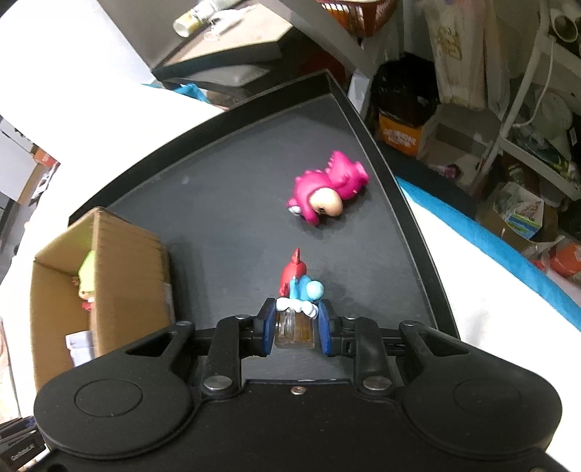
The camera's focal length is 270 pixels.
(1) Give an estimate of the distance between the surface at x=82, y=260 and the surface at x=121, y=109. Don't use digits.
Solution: Thirty-eight centimetres.
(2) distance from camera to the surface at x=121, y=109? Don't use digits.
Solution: Forty-one centimetres.
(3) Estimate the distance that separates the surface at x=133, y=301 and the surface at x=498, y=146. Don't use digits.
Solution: Sixty centimetres.
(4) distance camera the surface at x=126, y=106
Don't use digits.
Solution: Forty-one centimetres.
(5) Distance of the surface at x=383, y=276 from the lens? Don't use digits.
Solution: Nineteen centimetres.
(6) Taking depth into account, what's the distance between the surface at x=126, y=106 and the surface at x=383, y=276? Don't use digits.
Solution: Fifty-four centimetres.
